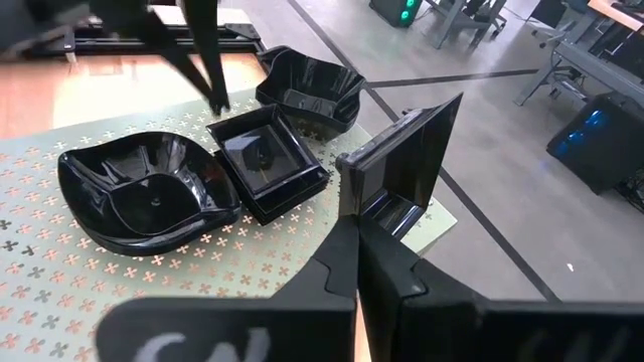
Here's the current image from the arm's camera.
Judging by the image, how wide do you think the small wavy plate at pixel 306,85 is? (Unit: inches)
~3.5 in

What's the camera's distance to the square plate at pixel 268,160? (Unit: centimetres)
~25.2 cm

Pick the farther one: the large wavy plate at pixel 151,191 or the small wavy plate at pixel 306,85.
the small wavy plate

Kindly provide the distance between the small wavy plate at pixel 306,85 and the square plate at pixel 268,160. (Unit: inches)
~4.8 in

